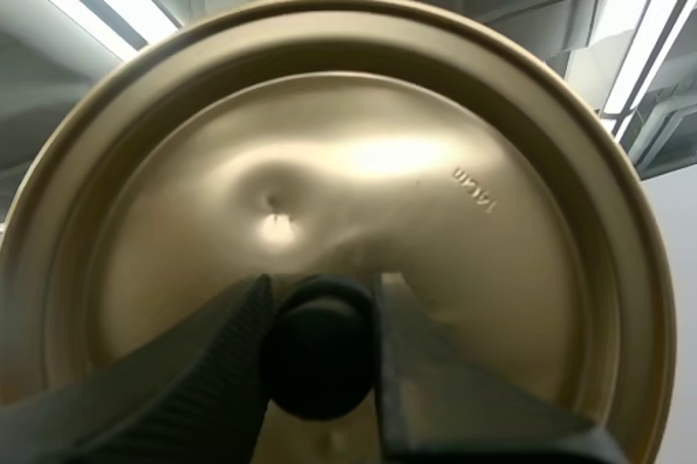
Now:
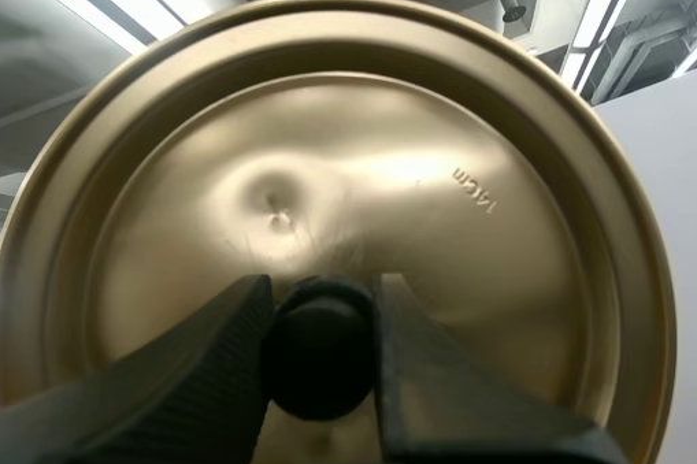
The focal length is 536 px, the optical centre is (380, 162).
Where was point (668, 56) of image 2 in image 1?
out of view
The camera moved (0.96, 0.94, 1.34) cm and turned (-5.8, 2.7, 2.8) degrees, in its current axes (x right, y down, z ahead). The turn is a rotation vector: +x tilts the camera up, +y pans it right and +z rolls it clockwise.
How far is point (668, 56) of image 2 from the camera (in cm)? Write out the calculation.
In image 1: out of view, so can't triangulate
Estimated depth ≈ 501.4 cm
